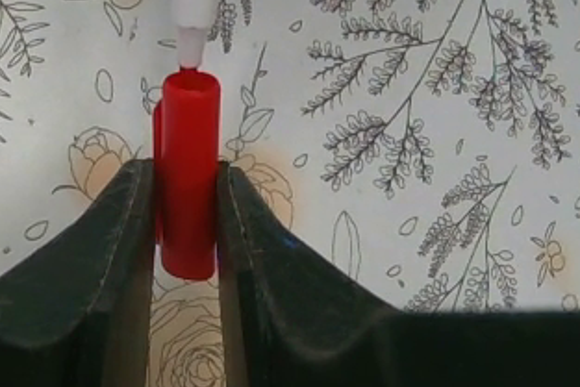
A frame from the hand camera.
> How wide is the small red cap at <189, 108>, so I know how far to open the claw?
1.1 cm.
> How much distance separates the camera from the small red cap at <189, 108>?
13.2 cm.
